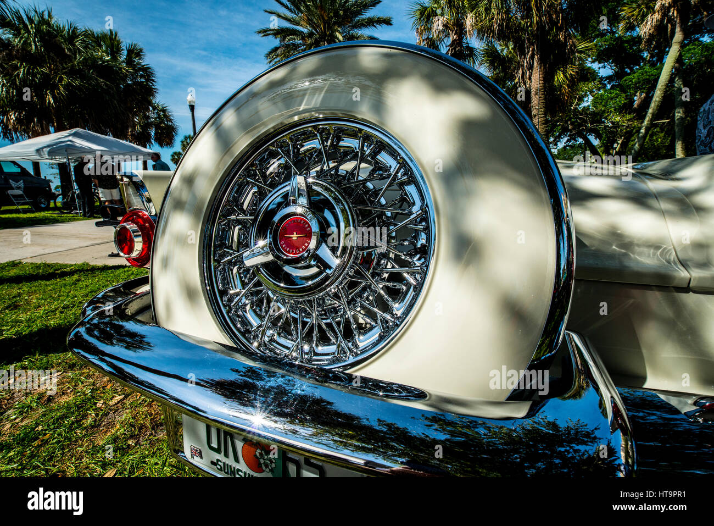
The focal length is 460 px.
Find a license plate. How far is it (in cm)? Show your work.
Location: (247, 456)
Edge pixels: (183, 440), (359, 476)
Size in pixels = √((359 - 183)² + (476 - 440)²) = 180 px
Actual size ≈ 28.5 cm
Depth = focal length · actual size / size in pixels = 460 · 28.5 / 180 = 72.8 cm
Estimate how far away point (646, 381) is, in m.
0.799
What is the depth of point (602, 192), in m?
0.842
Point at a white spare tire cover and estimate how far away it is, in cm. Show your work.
Location: (466, 190)
Edge pixels: (197, 136), (571, 273)
Size in pixels = √((571 - 197)² + (273 - 136)²) = 398 px
Actual size ≈ 56.9 cm
Depth = focal length · actual size / size in pixels = 460 · 56.9 / 398 = 65.8 cm
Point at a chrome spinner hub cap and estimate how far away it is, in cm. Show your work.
Location: (320, 243)
Edge pixels: (268, 352), (375, 129)
Size in pixels = √((375 - 268)² + (352 - 129)²) = 247 px
Actual size ≈ 43.0 cm
Depth = focal length · actual size / size in pixels = 460 · 43.0 / 247 = 80.1 cm
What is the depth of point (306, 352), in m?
0.803
